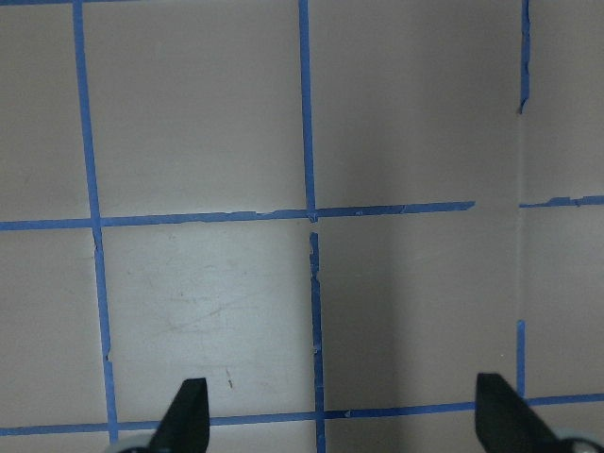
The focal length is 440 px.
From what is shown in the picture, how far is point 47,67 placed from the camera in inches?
18.33

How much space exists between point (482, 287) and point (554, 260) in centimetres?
8.9

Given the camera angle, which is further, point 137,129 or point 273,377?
point 273,377

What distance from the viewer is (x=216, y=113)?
477 mm

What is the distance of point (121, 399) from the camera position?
1.651 ft

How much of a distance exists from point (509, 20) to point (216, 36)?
1.048 ft

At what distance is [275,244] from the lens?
0.493m

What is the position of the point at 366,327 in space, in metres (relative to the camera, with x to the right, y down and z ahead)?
(0.072, 0.114, 0.506)

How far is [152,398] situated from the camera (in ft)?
1.655

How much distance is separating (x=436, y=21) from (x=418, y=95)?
0.082 meters

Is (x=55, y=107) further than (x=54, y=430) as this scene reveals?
No

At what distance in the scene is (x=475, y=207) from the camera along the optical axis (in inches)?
19.57

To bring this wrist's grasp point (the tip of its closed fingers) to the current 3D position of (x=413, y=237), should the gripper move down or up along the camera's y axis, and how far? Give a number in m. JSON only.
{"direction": "up", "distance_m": 0.047}

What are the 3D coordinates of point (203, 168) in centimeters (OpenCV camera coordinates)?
(-11.1, -6.6, 48.2)

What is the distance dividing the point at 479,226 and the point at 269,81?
286 millimetres

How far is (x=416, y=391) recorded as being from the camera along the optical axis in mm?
516

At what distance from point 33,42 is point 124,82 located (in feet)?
0.337

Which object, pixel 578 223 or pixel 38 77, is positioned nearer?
pixel 38 77

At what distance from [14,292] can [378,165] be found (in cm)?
43.0

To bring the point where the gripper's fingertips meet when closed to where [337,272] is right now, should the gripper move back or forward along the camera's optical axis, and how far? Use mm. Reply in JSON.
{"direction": "forward", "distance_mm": 338}

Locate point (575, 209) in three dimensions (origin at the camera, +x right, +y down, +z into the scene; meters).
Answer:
(0.311, -0.021, 0.502)

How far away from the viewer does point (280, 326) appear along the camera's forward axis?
502 mm

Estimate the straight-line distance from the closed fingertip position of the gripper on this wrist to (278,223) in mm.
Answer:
339

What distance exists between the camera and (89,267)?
0.488m

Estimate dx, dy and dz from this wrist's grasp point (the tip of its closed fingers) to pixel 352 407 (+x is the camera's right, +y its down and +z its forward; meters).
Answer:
(0.044, 0.153, 0.354)
